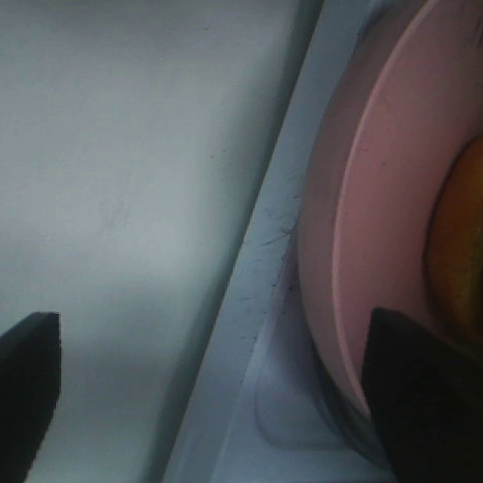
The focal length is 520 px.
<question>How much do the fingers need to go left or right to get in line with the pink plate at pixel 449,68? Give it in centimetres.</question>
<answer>right 10.6</answer>
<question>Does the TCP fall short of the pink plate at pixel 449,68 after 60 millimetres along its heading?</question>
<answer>yes</answer>
